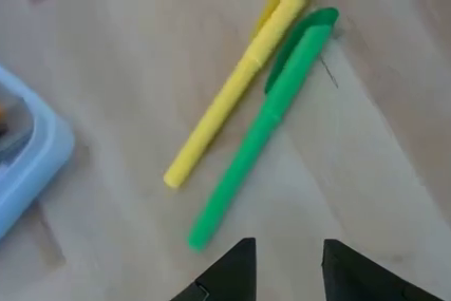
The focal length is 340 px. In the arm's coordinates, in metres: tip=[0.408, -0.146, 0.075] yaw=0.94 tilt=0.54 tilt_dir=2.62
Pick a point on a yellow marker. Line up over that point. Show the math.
Yellow marker: at (279, 16)
Going straight down, the gripper lands at: (288, 256)
Error right in the image: about -0.003 m
Error up in the image: about 0.128 m
Image right, in the arm's axes = (cos(yaw), sin(yaw)) = (cos(0.94), sin(0.94)) = (0.590, 0.808)
Image up, in the arm's axes = (-sin(yaw), cos(yaw)) = (-0.808, 0.590)
Move = error right * image right + error up * image up = -0.003 * (0.590, 0.808) + 0.128 * (-0.808, 0.590) = (-0.105, 0.073) m
New position = tip + move = (0.408, -0.146) + (-0.105, 0.073) = (0.303, -0.073) m
Length of the move = sqrt((-0.105)^2 + 0.073^2) = 0.128 m
Lined up already (within 0.02 m)? 0.128 >= 0.02, so no
